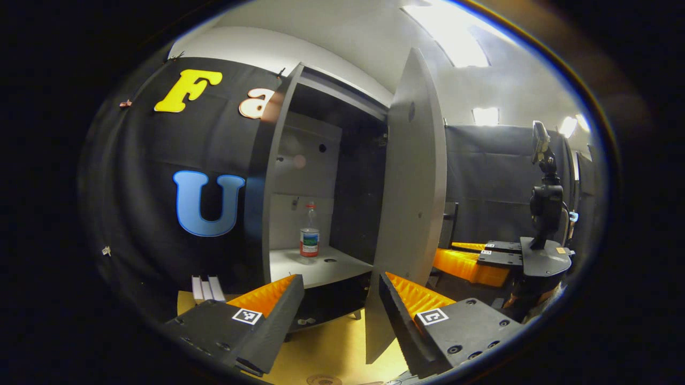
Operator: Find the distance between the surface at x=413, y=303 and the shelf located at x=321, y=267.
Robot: approx 449 millimetres
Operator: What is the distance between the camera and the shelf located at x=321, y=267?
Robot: Its depth is about 486 millimetres.
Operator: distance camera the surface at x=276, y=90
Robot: 436 millimetres from the camera.
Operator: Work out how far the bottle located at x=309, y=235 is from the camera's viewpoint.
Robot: Around 514 millimetres.
